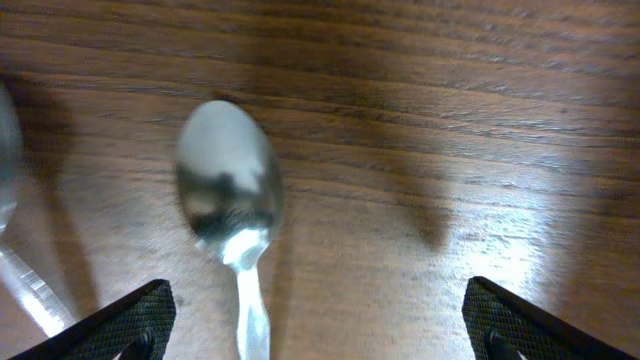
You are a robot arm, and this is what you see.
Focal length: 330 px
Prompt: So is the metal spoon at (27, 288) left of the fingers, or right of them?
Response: Left, I think.

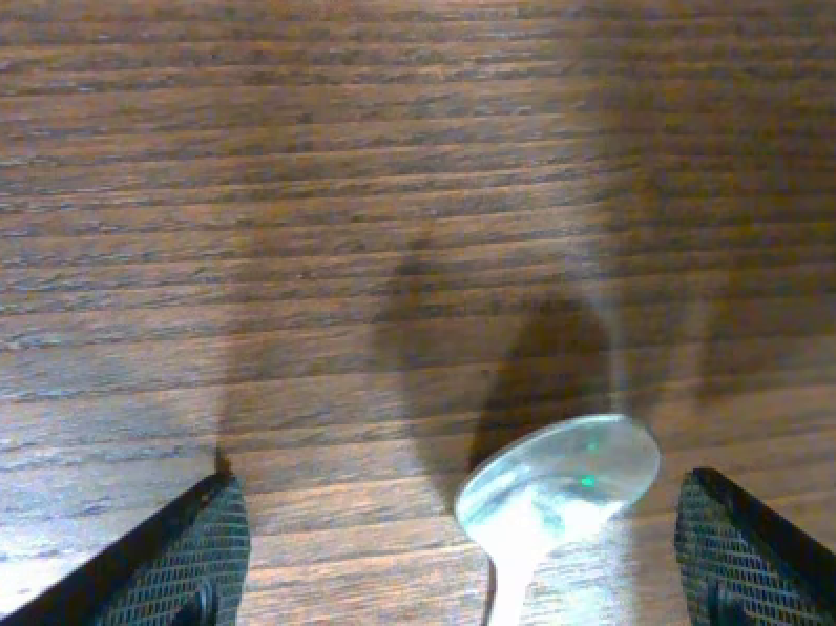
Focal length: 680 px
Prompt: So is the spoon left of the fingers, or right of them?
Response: Right, I think.

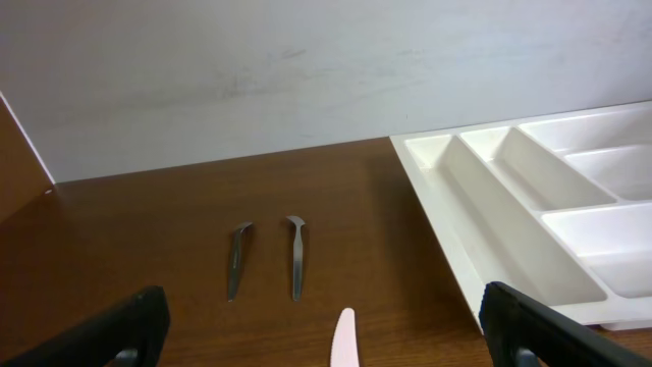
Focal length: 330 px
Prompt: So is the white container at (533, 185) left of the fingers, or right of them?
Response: Right, I think.

